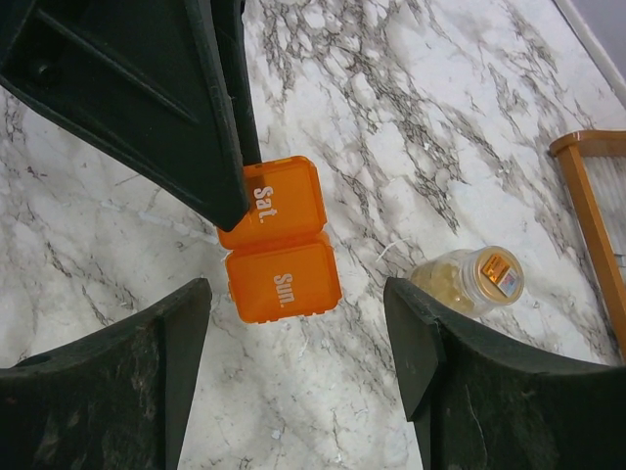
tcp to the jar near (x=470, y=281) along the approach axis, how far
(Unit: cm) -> Looks like 5.2 centimeters.
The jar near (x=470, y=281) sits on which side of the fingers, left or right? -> Going by the photo, right.
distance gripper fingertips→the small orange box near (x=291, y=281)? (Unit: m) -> My estimate: 0.011 meters.
